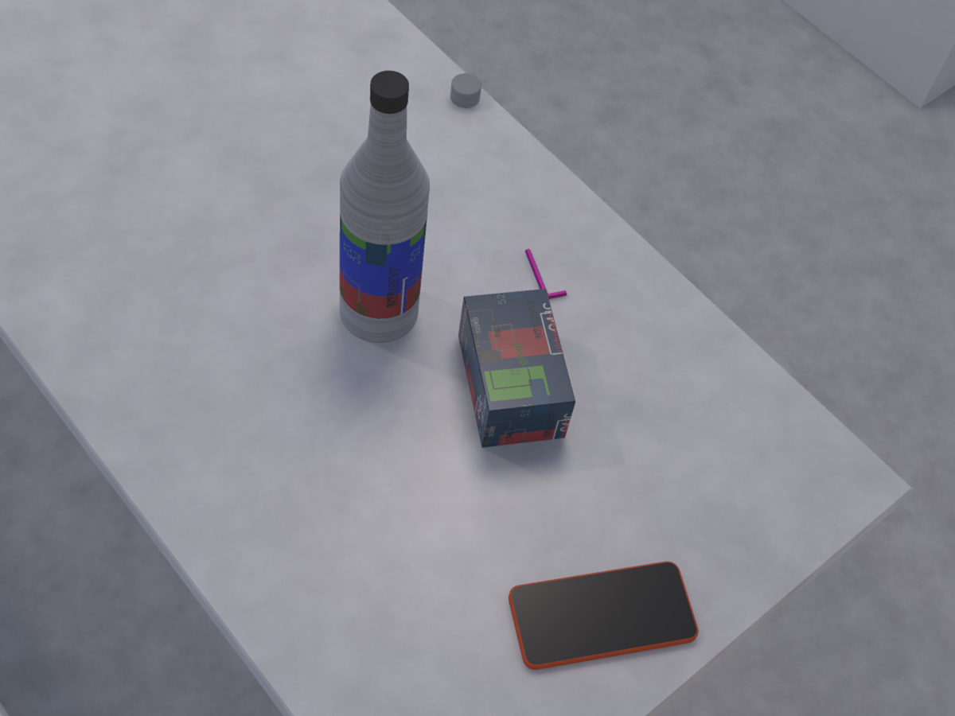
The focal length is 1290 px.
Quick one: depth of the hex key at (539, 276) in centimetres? 128.0
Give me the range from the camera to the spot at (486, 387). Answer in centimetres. 113.2
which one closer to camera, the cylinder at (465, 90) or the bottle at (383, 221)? bottle
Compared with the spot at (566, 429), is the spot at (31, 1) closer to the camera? no
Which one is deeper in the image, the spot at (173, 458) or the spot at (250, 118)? spot at (250, 118)
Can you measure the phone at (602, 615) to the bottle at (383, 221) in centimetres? 37.7
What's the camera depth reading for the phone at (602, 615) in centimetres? 108.5
